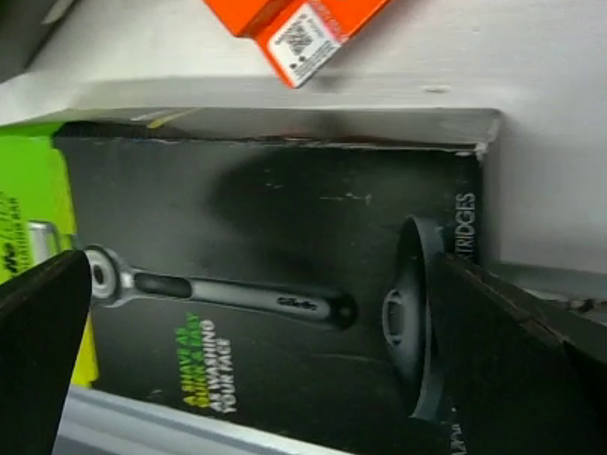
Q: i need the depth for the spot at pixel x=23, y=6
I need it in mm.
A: 196 millimetres.
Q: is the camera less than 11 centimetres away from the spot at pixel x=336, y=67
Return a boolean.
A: False
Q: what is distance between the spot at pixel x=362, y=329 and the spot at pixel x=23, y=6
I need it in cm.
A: 16 centimetres.
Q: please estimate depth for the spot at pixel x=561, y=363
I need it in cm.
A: 9 centimetres.
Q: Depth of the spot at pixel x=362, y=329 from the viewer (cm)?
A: 17 centimetres.
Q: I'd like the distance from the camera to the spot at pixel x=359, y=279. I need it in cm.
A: 16 centimetres.
